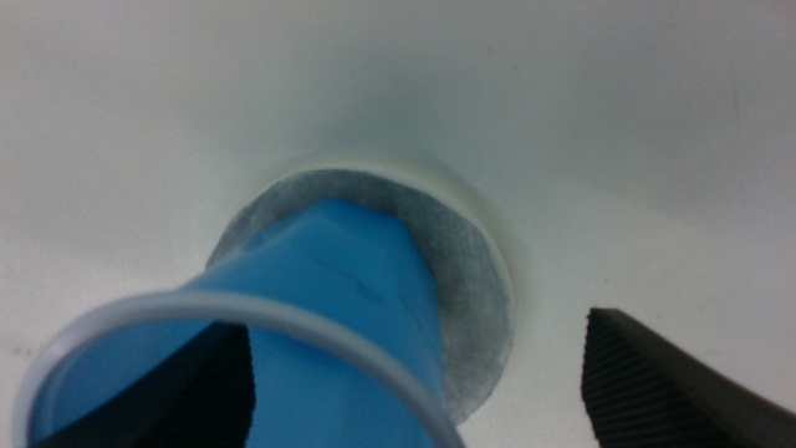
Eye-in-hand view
In the end effector frame, the vertical misalignment between the approach axis and the cup at 342,280 is 0.010 m up.
Compared with the jaws, the cup at 342,280 is off to the left.
In the pointing direction, the distance still to close between the jaws and the cup at 342,280 is 0.026 m.
